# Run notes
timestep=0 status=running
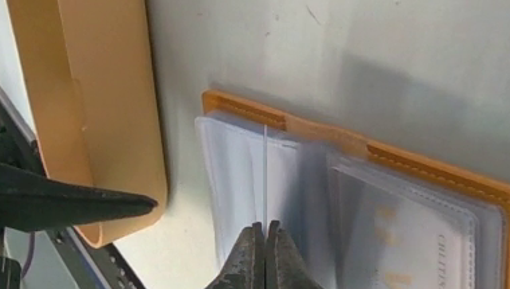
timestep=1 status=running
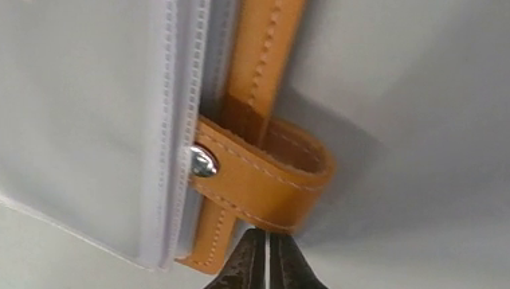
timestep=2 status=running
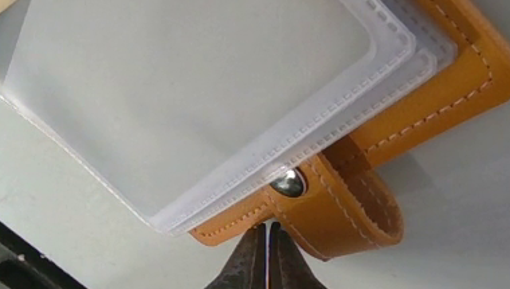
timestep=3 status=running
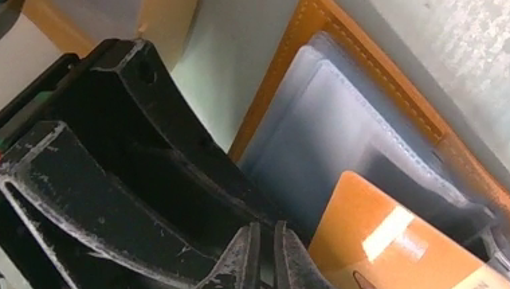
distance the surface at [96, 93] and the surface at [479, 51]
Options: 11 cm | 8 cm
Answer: 11 cm
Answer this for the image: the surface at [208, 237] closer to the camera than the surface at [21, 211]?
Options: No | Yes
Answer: No
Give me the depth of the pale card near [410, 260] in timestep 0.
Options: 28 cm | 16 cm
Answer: 16 cm
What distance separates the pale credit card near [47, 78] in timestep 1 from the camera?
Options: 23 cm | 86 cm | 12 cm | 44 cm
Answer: 12 cm
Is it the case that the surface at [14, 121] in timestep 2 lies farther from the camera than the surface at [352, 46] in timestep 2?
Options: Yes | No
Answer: Yes
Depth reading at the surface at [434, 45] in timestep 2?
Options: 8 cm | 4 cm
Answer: 8 cm
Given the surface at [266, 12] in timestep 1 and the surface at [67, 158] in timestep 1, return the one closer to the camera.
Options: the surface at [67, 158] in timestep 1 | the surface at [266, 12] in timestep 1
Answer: the surface at [266, 12] in timestep 1
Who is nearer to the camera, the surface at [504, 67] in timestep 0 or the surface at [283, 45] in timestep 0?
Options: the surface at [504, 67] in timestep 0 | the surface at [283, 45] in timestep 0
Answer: the surface at [504, 67] in timestep 0
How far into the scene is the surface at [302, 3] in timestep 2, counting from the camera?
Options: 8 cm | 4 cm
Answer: 8 cm
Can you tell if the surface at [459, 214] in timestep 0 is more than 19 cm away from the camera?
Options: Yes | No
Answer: No
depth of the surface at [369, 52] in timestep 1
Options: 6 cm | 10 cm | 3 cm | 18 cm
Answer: 10 cm
